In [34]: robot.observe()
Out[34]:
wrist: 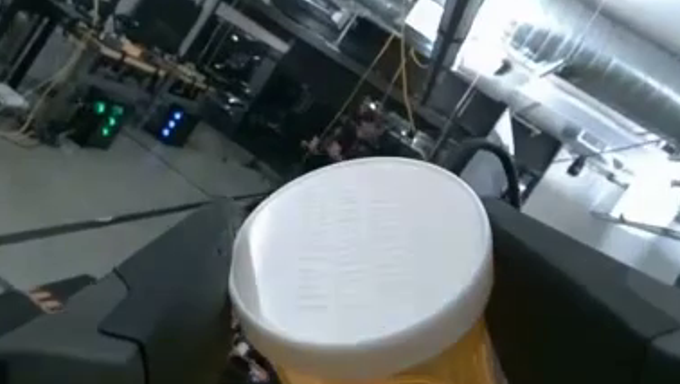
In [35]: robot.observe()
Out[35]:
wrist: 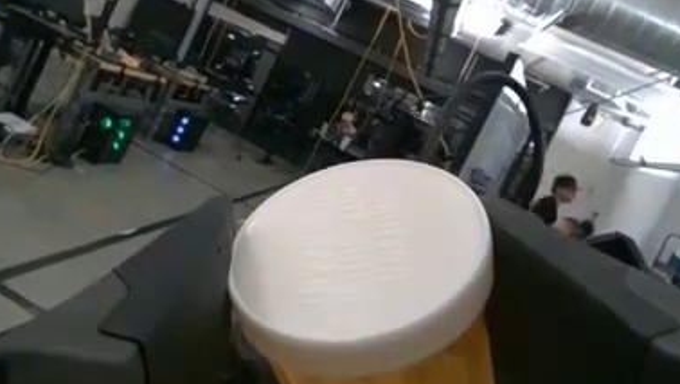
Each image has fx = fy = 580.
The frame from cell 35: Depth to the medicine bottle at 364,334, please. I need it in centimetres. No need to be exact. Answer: 8 cm.
